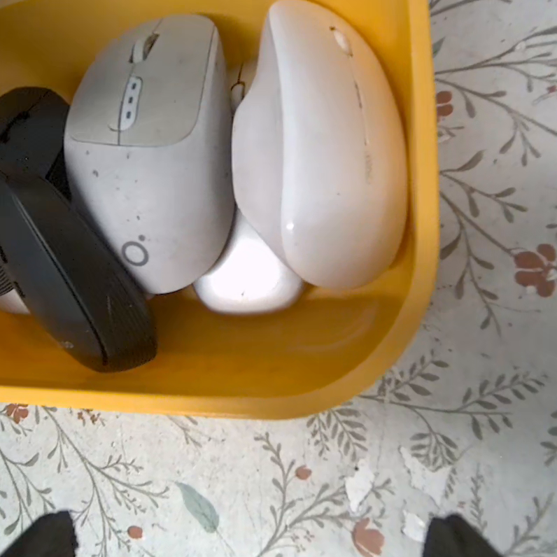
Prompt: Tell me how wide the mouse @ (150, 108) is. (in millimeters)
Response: I'd estimate 64mm.

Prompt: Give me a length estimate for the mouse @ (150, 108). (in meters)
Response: Approximately 0.106m.

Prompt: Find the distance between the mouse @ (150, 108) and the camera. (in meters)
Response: Looks like 0.177m.

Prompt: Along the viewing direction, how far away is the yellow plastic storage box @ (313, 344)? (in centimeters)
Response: Approximately 20.1cm.

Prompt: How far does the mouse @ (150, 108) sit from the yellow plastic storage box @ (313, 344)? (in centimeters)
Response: About 11.0cm, straight-line.

